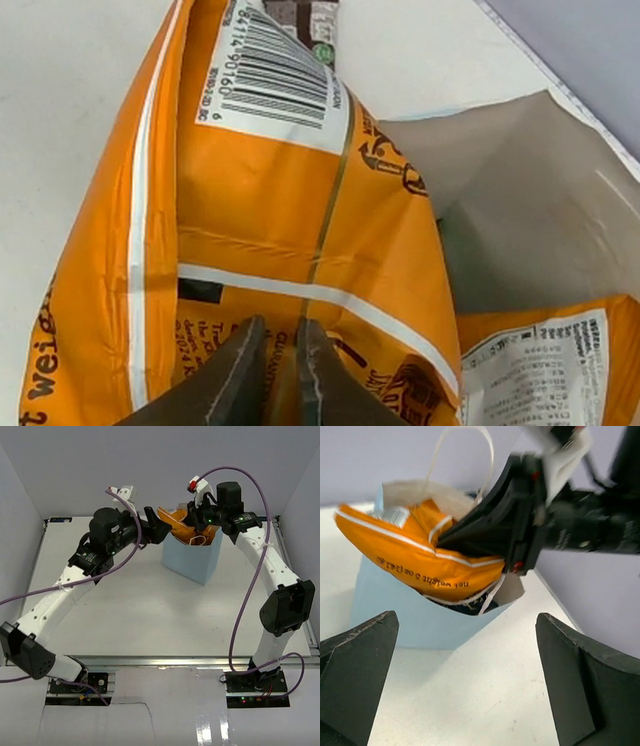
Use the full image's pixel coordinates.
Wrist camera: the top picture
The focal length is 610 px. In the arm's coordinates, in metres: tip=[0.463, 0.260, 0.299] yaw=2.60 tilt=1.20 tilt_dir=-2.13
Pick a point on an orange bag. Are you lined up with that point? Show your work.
Orange bag: at (262, 195)
Spot straight below the gripper: (281, 333)
Error right in the picture ≈ -0.004 m
Error up in the picture ≈ 0.029 m
Picture right, in the arm's axes = (cos(yaw), sin(yaw)) = (cos(2.60), sin(2.60)) = (-0.857, 0.516)
Picture up, in the arm's axes = (-sin(yaw), cos(yaw)) = (-0.516, -0.857)
Move = error right · picture right + error up · picture up = -0.004 · (-0.857, 0.516) + 0.029 · (-0.516, -0.857) = (-0.012, -0.027) m
Goal = tip + move = (0.463, 0.260) + (-0.012, -0.027) = (0.451, 0.233) m
Distance to move = √((-0.012)² + (-0.027)²) = 0.030 m
Lined up (within 0.02 m)? 0.030 ≥ 0.02, so no
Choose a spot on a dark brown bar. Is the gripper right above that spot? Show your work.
Dark brown bar: at (302, 17)
Spot straight below the gripper: (281, 333)
Error right in the picture ≈ 0.010 m
Error up in the picture ≈ 0.305 m
Picture right, in the arm's axes = (cos(yaw), sin(yaw)) = (cos(2.60), sin(2.60)) = (-0.857, 0.516)
Picture up, in the arm's axes = (-sin(yaw), cos(yaw)) = (-0.516, -0.857)
Move = error right · picture right + error up · picture up = 0.010 · (-0.857, 0.516) + 0.305 · (-0.516, -0.857) = (-0.166, -0.256) m
Goal = tip + move = (0.463, 0.260) + (-0.166, -0.256) = (0.297, 0.004) m
Distance to move = √((-0.166)² + (-0.256)²) = 0.305 m
Lined up (within 0.02 m)? 0.305 ≥ 0.02, so no
